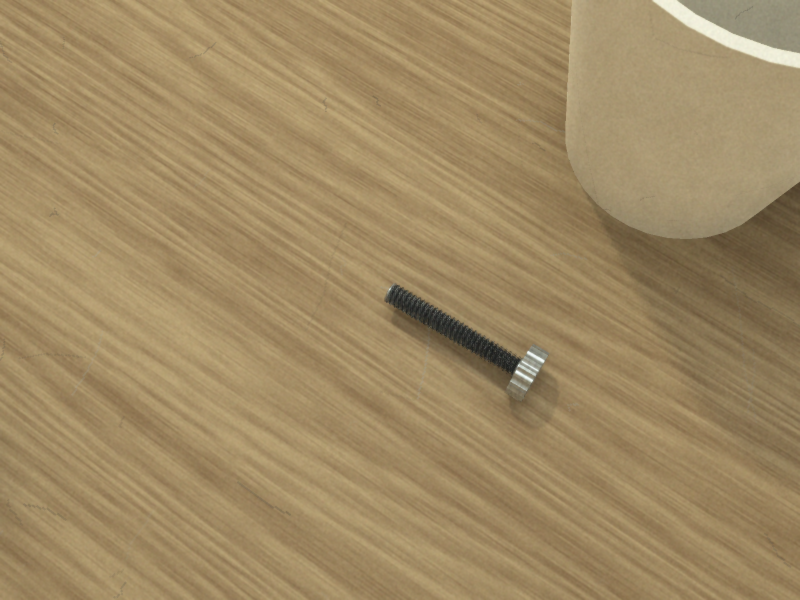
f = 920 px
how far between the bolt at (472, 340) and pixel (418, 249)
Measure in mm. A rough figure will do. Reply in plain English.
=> Best guess: 33 millimetres.
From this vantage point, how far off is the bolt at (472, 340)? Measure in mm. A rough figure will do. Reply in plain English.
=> Around 234 millimetres.
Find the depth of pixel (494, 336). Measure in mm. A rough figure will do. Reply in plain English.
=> I'd estimate 244 millimetres.
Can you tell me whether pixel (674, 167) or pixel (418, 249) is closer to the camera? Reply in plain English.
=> Looks like pixel (674, 167).
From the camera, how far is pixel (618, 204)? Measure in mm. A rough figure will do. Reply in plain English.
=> Somewhere near 246 millimetres.
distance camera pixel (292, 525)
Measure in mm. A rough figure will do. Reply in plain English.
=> Around 227 millimetres.
